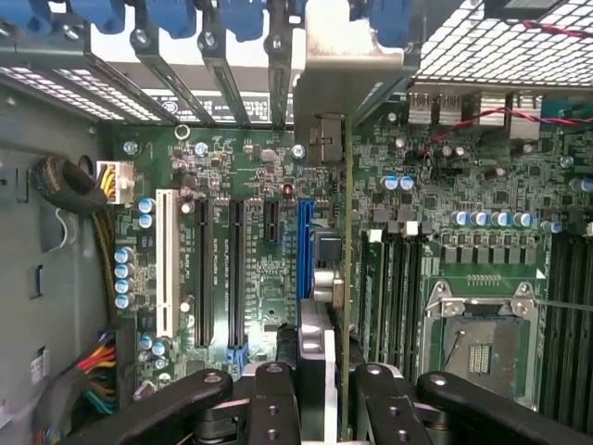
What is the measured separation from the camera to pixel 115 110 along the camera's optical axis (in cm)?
18.1

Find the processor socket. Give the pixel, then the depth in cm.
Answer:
[477, 324], 23.2 cm

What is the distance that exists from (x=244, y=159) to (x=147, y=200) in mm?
61

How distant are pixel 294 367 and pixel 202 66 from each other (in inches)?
4.06

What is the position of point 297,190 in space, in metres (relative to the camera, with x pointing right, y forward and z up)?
(0.001, 0.223, 0.022)

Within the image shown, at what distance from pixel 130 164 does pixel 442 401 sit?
198 millimetres

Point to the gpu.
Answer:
(345, 233)

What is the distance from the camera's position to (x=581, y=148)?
229 mm

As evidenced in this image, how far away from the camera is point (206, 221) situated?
21.8cm

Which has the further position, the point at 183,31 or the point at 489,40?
the point at 489,40

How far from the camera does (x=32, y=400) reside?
16.0cm

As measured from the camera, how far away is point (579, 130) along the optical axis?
0.222 meters

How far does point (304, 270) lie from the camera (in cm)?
21.8

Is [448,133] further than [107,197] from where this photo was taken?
Yes

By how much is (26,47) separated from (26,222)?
0.258 ft

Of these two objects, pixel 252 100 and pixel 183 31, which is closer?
pixel 183 31

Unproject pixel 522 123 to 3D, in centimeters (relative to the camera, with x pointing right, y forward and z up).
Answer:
(12.3, 19.7, 5.6)

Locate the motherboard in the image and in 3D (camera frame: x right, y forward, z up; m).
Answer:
[260, 279], at (-0.021, 0.225, -0.033)

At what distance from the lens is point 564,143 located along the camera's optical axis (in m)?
0.229

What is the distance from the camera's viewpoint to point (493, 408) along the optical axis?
3.42 inches
